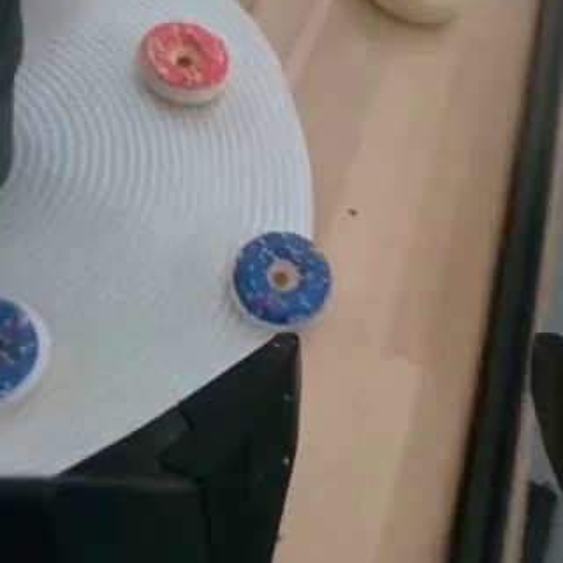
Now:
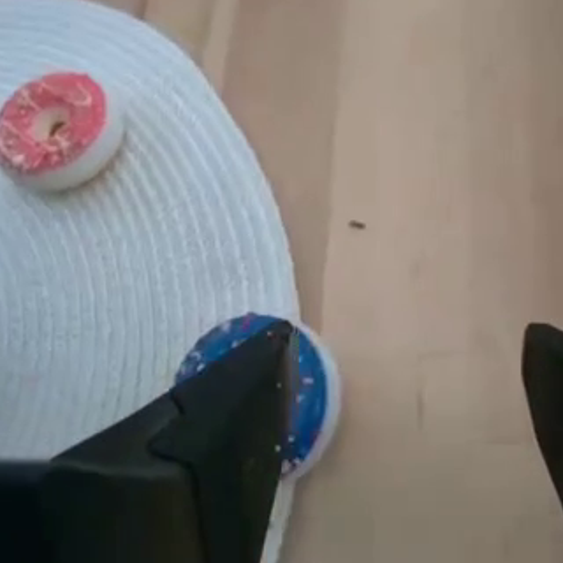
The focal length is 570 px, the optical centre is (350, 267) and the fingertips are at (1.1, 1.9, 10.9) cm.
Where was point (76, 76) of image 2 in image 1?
[215, 37]
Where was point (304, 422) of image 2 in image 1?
[313, 297]
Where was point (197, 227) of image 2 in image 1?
[259, 168]
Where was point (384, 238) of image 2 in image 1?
[365, 227]
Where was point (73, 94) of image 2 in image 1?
[210, 48]
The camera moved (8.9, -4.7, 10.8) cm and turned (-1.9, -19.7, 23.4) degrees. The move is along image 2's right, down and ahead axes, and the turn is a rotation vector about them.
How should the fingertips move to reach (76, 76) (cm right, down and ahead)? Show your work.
In image 1: (215, 37)
Lens distortion: small
Without the rotation = (215, 37) rotated by (1.9, 19.7, -23.4) degrees = (327, 58)
Parallax in x = 327 − 76 = 251 px
Pixels from centre = 327 − 350 = -23 px
Depth = (focal length × move right − pixels from centre × move ahead) ÷ parallax = (570 × 8.9 − (-23) × 10.8) ÷ 251 = (5073 − (-248.4)) ÷ 251 = 5321.4 ÷ 251 = 21.2 cm
Right of the camera = (x − centre x) × depth ÷ focal length = (76 − 350) × 21.2 ÷ 570 = -10.2 cm
Down from the camera = (y − centre y) × depth ÷ focal length = (76 − 267) × 21.2 ÷ 570 = -7.1 cm
Offset = (right, down, depth) − fingertips = (-10.2, -7.1, 21.2) − (1.1, 1.9, 10.9) = (-11.3, -9.0, 10.3) cm
Between the fingers? no
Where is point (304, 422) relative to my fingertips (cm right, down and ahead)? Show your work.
In image 1: (313, 297)
Lens distortion: small
Without the rotation = (313, 297) rotated by (1.9, 19.7, -23.4) degrees = (520, 251)
Parallax in x = 520 − 304 = 216 px
Pixels from centre = 520 − 350 = 170 px
Depth = (focal length × move right − pixels from centre × move ahead) ÷ parallax = (570 × 8.9 − 170 × 10.8) ÷ 216 = (5073 − 1836) ÷ 216 = 3237 ÷ 216 = 15.0 cm
Right of the camera = (x − centre x) × depth ÷ focal length = (304 − 350) × 15.0 ÷ 570 = -1.2 cm
Down from the camera = (y − centre y) × depth ÷ focal length = (422 − 267) × 15.0 ÷ 570 = 4.1 cm
Offset = (right, down, depth) − fingertips = (-1.2, 4.1, 15.0) − (1.1, 1.9, 10.9) = (-2.3, 2.2, 4.1) cm
Between the fingers? no
